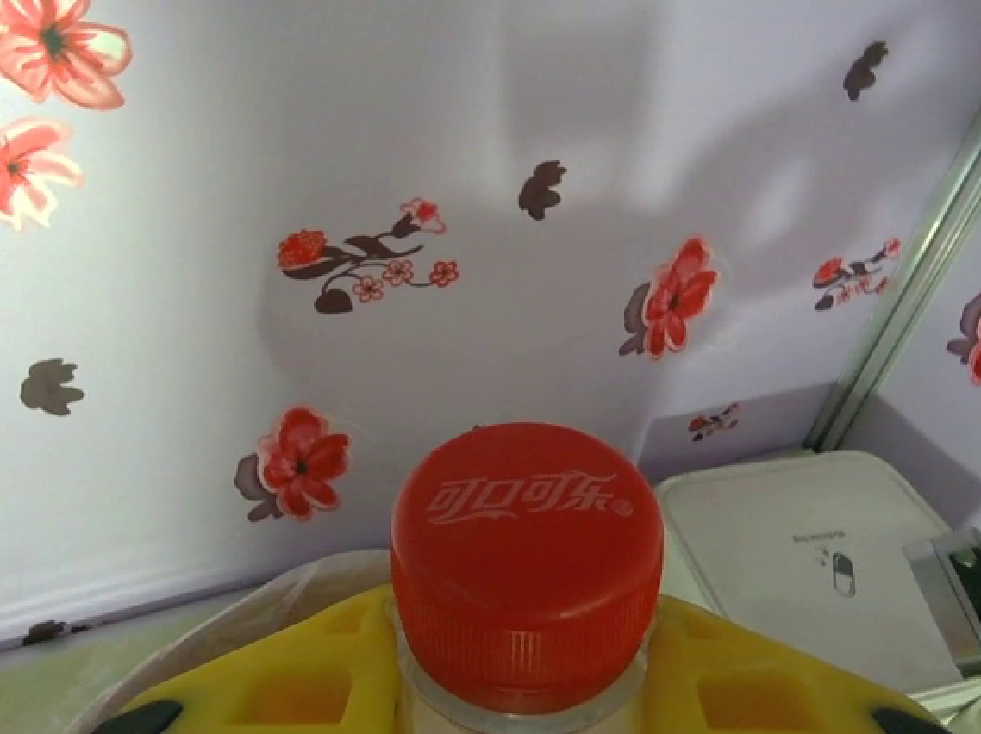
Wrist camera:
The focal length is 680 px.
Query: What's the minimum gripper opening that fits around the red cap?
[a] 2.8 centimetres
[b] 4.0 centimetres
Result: a
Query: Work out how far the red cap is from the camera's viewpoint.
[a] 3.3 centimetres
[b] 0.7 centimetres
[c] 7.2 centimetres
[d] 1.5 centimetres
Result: c
